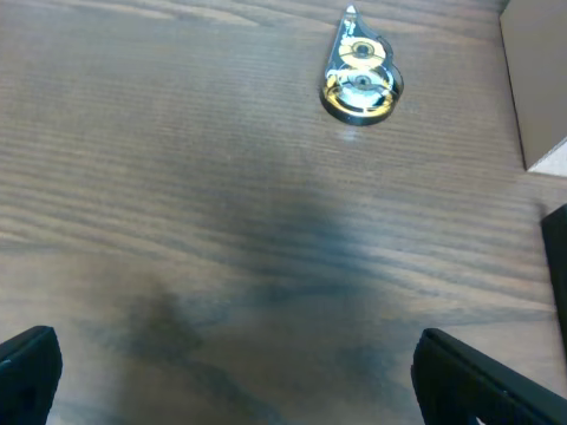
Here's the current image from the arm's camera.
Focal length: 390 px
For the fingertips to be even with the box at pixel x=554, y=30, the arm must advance 15.7 cm.
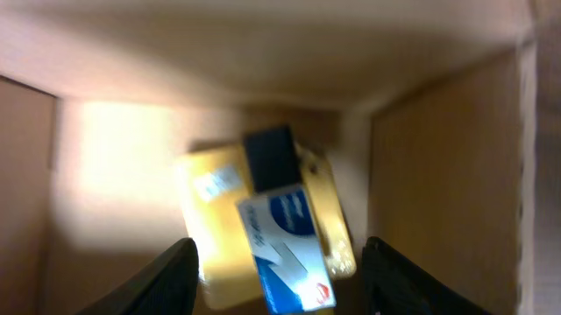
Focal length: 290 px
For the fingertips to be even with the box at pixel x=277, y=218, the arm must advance 2.4 cm.
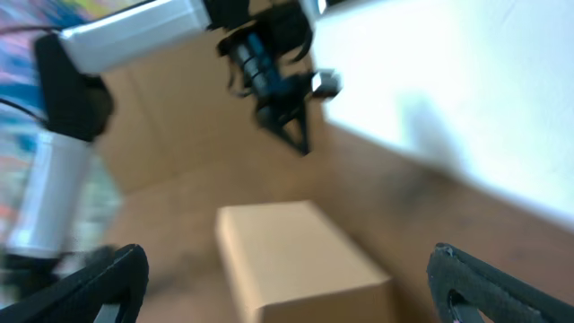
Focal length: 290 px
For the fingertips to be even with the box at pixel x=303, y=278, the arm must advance 14.5 cm.
